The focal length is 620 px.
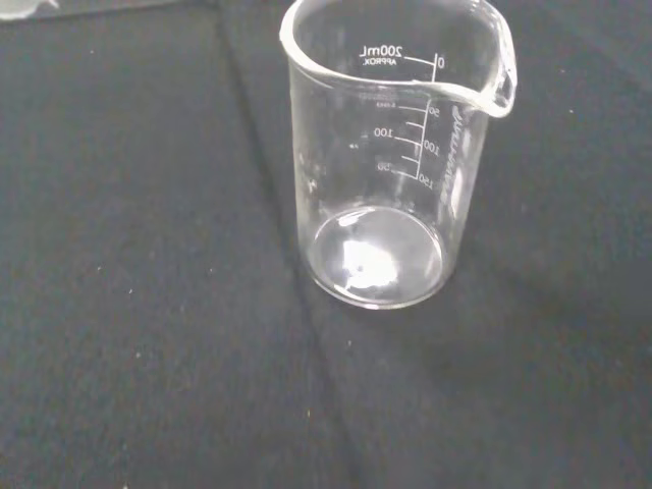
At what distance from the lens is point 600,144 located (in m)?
0.306

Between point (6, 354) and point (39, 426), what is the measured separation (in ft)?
0.109

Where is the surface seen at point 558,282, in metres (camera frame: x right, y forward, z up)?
(0.090, 0.246, -0.015)

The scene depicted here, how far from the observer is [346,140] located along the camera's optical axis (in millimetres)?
186

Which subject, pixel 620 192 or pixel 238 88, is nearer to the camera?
pixel 620 192

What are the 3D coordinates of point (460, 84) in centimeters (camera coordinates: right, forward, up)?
(4.5, 21.2, 5.5)

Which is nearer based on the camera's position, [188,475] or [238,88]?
[188,475]

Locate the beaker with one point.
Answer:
(392, 153)

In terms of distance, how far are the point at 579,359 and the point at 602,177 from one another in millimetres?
105

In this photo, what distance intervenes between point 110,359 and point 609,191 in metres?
0.222

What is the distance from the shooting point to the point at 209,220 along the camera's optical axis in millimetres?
265

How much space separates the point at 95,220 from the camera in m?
0.264

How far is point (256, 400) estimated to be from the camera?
0.207 m

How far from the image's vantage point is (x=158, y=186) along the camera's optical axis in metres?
0.279

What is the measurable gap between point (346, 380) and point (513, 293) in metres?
0.076

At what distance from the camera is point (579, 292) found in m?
0.242

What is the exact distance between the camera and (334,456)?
195 millimetres
